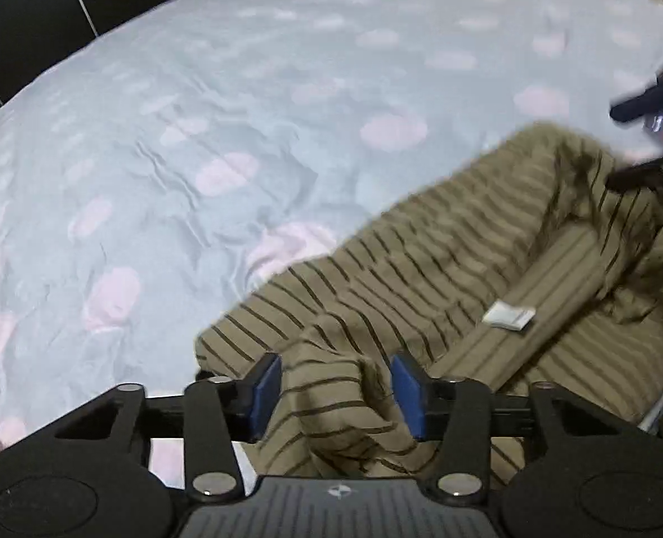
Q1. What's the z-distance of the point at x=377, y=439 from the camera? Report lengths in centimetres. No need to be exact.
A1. 17 centimetres or so.

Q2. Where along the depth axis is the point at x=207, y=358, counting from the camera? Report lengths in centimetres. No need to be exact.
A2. It's 23 centimetres away.

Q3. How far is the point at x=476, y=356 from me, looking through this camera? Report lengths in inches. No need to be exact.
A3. Depth: 8 inches.

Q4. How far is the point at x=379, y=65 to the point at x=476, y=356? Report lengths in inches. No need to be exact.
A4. ~16 inches

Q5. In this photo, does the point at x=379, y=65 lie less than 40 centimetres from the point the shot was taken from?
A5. No

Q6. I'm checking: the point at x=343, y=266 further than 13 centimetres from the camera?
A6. Yes

